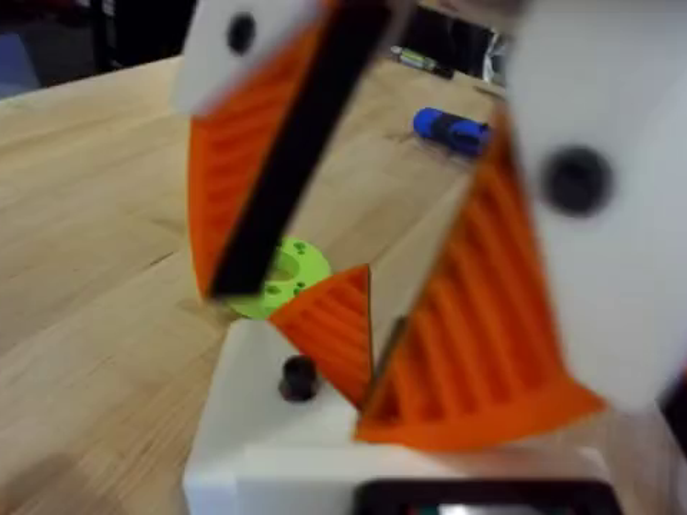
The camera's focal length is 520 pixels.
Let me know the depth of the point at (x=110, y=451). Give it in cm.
about 28.9 cm

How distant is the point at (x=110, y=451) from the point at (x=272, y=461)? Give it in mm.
about 229 mm

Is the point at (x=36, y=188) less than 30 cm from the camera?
no

